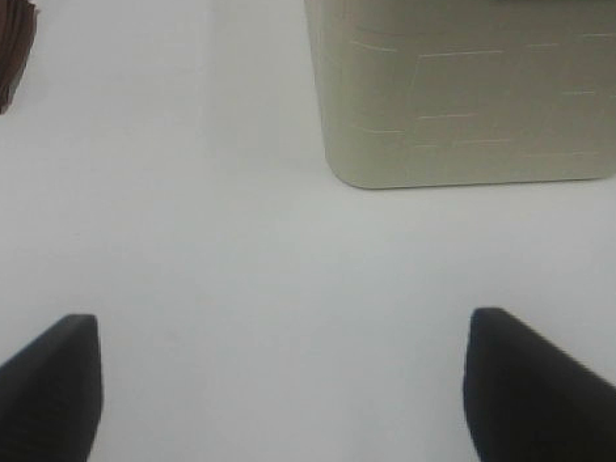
Question: What's the camera depth reading for the spot at (211, 443)?
[A] 8 centimeters
[B] 4 centimeters
[C] 36 centimeters
[D] 18 centimeters
Answer: [C]

Question: Depth reading at the spot at (155, 348)?
[A] 18 centimeters
[B] 39 centimeters
Answer: [B]

Question: distance from camera to the spot at (543, 258)?
[A] 87 centimeters
[B] 44 centimeters
Answer: [B]

Question: Between the spot at (13, 300) and the spot at (102, 282), what's the distance?
[A] 5 centimeters
[B] 11 centimeters
[C] 21 centimeters
Answer: [A]

Question: Does the spot at (13, 300) lie beyond 64 centimeters of the camera?
[A] Yes
[B] No
Answer: [B]

Question: the depth at the spot at (274, 361)?
[A] 15 centimeters
[B] 24 centimeters
[C] 39 centimeters
[D] 9 centimeters
Answer: [C]

